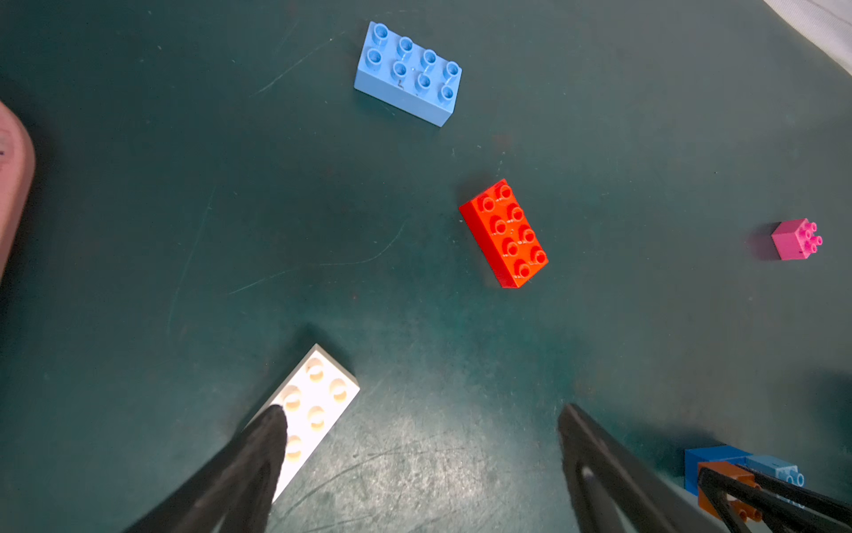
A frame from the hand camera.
Q1. Coming at the orange block at pixel [732, 471] from the same side as the long blue brick at pixel [404, 74]: is that the left or right in the camera image?
A1. left

Q2. If the gripper were directly over the orange block at pixel [732, 471] but should be over the long blue brick at pixel [404, 74], which way should it shift to correct the error, right or left?
A2. left

